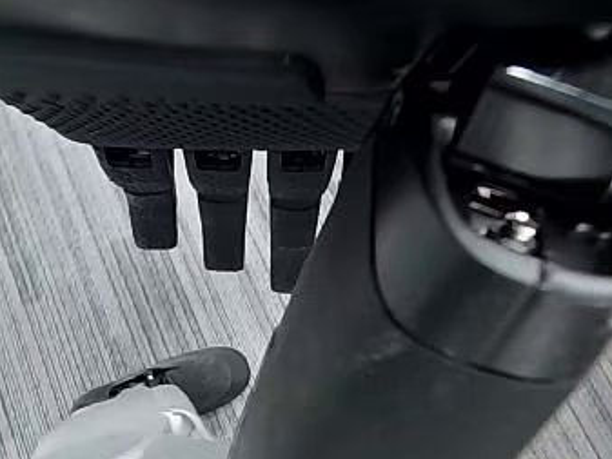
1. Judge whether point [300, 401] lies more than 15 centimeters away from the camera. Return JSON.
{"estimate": false}
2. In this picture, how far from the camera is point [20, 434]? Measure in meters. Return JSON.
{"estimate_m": 0.551}
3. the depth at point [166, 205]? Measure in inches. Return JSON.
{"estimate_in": 6.3}
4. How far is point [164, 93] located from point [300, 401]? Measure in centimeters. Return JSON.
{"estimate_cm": 4.4}
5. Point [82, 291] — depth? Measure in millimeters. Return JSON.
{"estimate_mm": 615}
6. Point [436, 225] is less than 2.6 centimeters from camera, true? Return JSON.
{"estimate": false}
